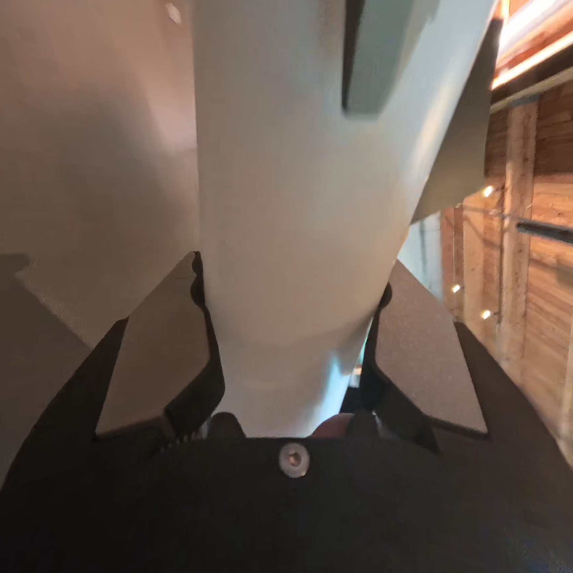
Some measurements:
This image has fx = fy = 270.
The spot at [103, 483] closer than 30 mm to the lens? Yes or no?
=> no
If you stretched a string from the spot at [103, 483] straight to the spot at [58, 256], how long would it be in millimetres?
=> 144
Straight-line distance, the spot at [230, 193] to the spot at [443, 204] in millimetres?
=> 545
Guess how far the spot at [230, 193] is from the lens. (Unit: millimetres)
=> 66
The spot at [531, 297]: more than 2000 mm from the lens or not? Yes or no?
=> yes
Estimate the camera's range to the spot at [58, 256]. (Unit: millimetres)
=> 150
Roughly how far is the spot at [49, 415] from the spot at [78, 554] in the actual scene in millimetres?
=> 33
